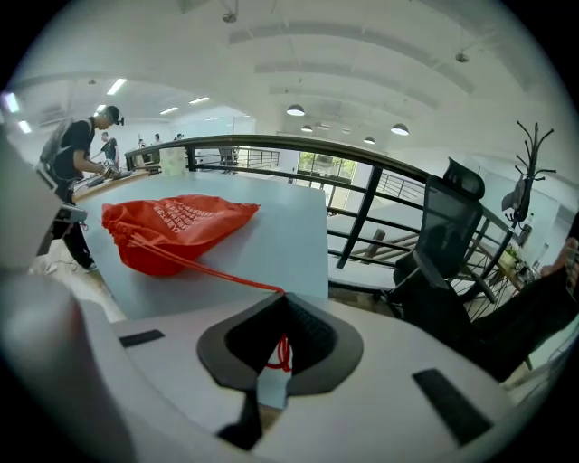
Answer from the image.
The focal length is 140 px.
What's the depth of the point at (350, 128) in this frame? approximately 467.0 centimeters
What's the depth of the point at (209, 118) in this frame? approximately 403.6 centimeters
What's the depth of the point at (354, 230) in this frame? approximately 89.6 centimeters
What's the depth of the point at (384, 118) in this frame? approximately 344.3 centimeters
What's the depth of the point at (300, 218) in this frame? approximately 37.2 centimeters
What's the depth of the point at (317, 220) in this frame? approximately 37.7 centimeters
